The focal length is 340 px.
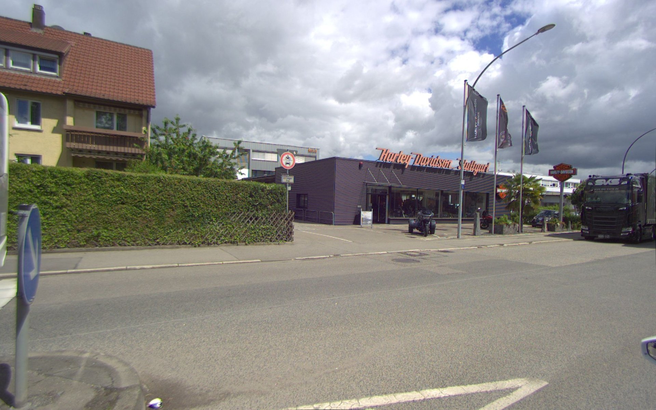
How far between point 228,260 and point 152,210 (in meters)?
2.95

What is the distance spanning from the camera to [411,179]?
84.6 feet

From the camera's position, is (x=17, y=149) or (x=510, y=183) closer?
(x=17, y=149)

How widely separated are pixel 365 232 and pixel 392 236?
5.74 feet

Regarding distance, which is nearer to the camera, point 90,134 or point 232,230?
point 232,230

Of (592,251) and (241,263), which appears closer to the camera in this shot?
(241,263)

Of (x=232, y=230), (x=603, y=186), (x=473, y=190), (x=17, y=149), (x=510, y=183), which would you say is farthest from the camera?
(x=473, y=190)

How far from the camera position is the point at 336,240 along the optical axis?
12790 mm

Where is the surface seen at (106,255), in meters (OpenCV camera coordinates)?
(-5.17, 1.06, 7.78)

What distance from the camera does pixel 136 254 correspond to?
320 inches

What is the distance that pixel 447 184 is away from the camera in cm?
2767

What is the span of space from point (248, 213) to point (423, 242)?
22.9 ft

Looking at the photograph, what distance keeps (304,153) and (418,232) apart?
47479 mm

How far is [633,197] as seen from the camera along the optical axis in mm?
18741

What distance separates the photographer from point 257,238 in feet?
36.2

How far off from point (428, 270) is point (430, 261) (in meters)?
1.06

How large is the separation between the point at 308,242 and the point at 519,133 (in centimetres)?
1826

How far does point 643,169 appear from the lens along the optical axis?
67.4ft

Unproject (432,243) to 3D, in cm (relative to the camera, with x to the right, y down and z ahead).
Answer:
(409, 137, 1347)

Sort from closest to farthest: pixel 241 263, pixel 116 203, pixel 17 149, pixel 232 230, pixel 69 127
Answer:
pixel 17 149
pixel 241 263
pixel 116 203
pixel 232 230
pixel 69 127

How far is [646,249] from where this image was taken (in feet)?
46.3

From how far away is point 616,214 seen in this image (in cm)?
1900

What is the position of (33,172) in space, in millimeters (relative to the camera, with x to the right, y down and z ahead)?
(-4638, -527, 5261)
